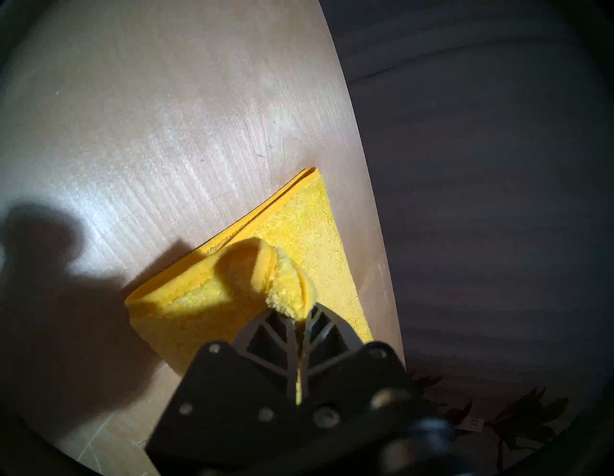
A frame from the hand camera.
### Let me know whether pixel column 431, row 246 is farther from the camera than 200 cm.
no

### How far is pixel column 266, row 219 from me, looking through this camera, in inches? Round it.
~8 in

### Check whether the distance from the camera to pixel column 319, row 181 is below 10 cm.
no

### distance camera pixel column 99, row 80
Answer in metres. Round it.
~0.10 m

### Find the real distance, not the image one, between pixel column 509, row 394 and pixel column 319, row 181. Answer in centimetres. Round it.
~176 cm

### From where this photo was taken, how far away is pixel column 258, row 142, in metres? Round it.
~0.20 m

